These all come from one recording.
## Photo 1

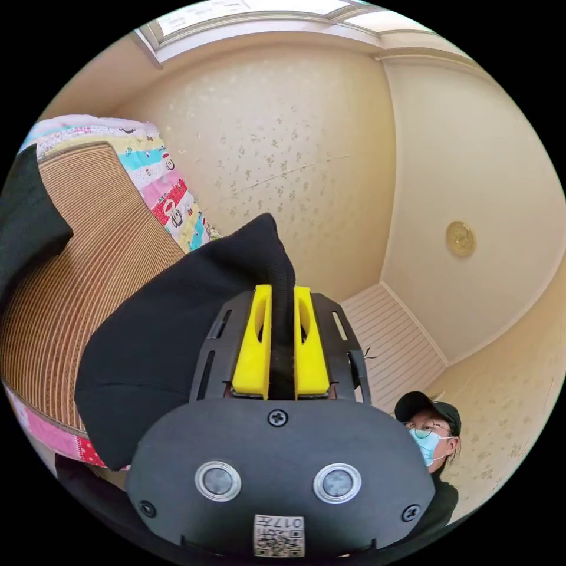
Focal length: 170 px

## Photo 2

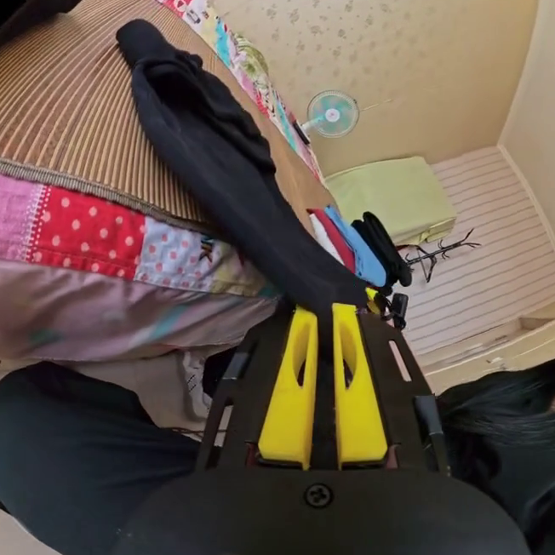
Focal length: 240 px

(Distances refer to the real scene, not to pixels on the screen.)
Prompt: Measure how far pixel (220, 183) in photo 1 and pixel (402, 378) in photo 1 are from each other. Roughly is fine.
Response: Around 4.3 m, point to point.

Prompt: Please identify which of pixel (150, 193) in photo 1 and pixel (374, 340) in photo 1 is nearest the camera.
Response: The nearer one is pixel (150, 193) in photo 1.

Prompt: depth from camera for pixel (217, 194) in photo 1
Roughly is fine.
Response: About 1.6 m.

